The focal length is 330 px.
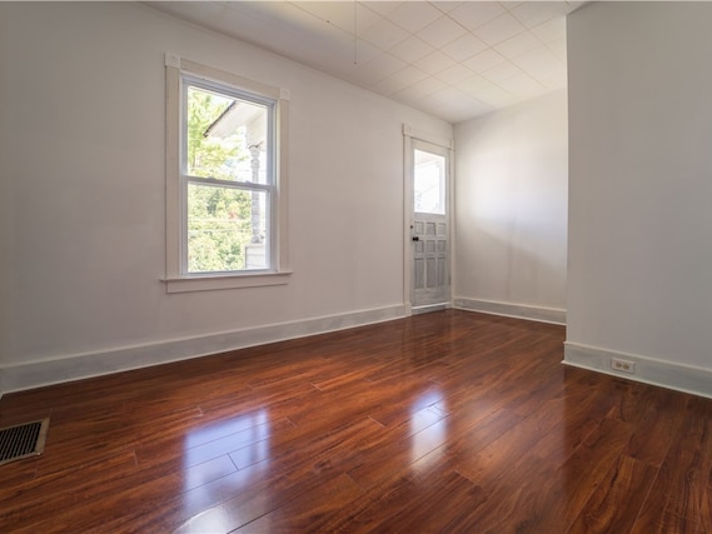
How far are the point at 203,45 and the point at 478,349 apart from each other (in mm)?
3702

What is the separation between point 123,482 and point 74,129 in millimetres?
2392

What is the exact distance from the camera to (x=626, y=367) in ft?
7.95

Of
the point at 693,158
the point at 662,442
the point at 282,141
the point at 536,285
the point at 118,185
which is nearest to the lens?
the point at 662,442

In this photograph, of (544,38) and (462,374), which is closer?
(462,374)

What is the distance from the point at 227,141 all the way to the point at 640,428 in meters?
3.68

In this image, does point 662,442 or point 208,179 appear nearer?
point 662,442

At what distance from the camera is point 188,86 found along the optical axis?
2.98 metres

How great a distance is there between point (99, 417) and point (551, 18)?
14.3ft

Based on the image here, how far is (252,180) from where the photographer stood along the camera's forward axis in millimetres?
3320

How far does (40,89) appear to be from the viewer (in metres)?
2.34

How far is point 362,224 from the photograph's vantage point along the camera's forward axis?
163 inches

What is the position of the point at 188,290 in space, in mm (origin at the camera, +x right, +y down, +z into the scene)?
(-1445, 205, 2923)

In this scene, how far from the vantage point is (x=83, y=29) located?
2.48 meters

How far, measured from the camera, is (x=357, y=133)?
4059 mm

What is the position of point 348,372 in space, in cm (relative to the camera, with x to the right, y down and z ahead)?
(-5, 82, 261)

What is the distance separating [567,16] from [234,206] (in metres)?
3.29

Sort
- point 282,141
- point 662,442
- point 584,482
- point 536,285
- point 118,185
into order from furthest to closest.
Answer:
1. point 536,285
2. point 282,141
3. point 118,185
4. point 662,442
5. point 584,482

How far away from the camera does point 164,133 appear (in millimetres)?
2793

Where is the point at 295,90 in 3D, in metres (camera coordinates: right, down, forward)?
(-0.63, -1.86, 3.54)

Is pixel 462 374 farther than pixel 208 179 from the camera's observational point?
No

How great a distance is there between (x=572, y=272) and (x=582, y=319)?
39 centimetres

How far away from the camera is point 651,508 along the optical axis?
1209 mm
